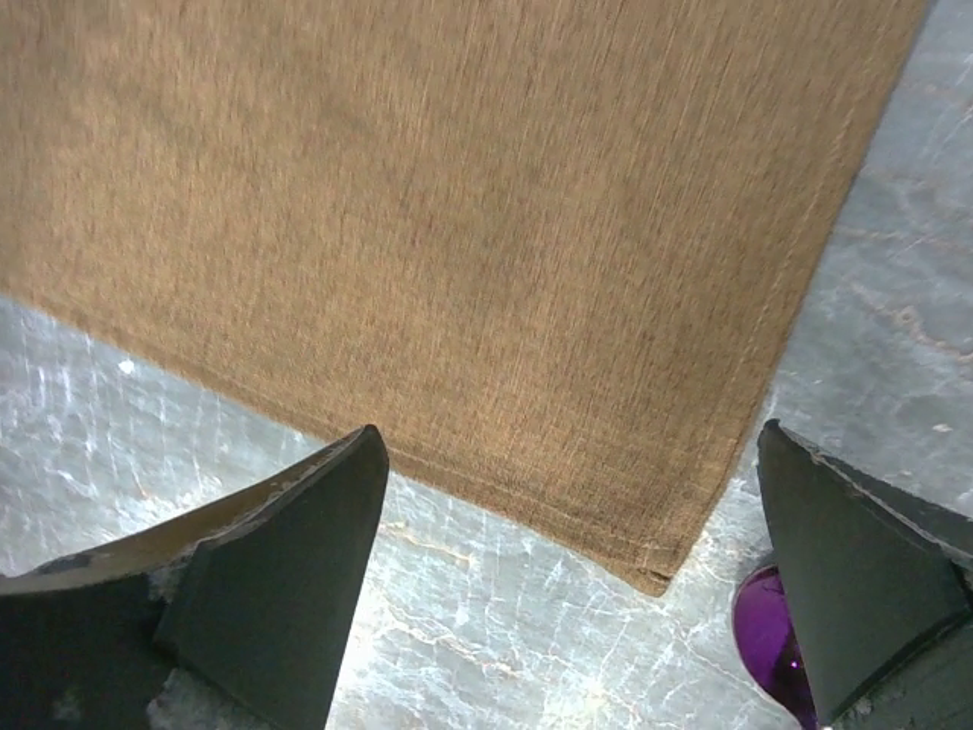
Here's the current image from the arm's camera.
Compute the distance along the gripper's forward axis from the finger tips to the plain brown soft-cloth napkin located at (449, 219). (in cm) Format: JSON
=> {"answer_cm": 9.1}
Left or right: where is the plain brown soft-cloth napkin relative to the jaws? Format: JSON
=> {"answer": "left"}
